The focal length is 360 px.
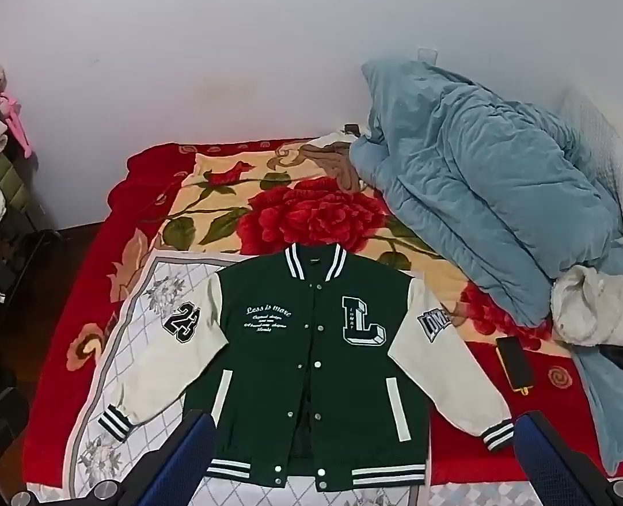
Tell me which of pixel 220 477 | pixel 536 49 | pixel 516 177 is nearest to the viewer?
pixel 220 477

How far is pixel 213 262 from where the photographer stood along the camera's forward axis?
3.764 ft

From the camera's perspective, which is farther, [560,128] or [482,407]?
[560,128]

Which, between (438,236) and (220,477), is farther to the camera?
(438,236)

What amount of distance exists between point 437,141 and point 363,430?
1.015 m

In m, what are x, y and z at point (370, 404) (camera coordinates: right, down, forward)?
(0.137, 0.368, 0.781)

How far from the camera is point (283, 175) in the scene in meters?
1.481

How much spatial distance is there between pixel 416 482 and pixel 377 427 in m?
0.164

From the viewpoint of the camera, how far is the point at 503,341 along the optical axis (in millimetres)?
898

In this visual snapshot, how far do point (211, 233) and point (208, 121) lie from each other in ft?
2.165

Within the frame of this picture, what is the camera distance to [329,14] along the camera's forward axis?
1220mm

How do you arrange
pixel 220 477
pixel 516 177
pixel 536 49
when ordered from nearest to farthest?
1. pixel 220 477
2. pixel 516 177
3. pixel 536 49

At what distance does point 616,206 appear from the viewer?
1038 mm

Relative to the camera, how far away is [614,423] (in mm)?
621

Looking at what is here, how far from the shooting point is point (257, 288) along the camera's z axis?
105.3 cm

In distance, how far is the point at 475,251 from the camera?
104.7cm

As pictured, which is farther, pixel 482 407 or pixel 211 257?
pixel 211 257

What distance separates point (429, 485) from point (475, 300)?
602mm

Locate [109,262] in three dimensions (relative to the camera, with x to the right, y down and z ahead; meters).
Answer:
(-0.762, 0.005, 1.155)

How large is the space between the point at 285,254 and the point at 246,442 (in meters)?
0.610

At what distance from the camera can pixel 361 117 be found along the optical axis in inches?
61.98

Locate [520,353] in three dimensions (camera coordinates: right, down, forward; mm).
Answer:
(613, 287, 864)

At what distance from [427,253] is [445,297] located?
19.4cm
